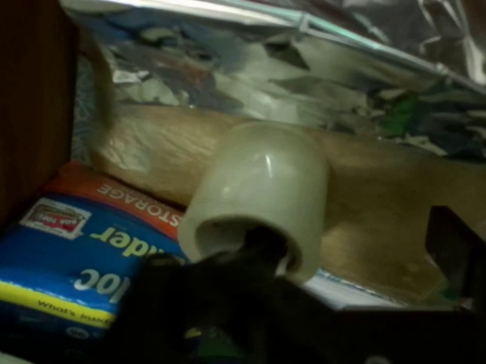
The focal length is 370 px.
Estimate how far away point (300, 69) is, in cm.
11.2
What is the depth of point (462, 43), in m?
0.12
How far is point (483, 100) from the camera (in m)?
0.10
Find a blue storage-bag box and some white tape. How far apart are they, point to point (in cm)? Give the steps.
Blue storage-bag box: pixel (63, 247), depth ≈ 16.5 cm
White tape: pixel (273, 177), depth ≈ 14.0 cm
Gap in the image plane ≈ 9.9 cm
Depth gap = 16.5 − 14.0 = 2.5 cm
Straight-line distance = √(gap in the image plane² + depth gap²) = √(9.9² + 2.5²) = 10.2 cm
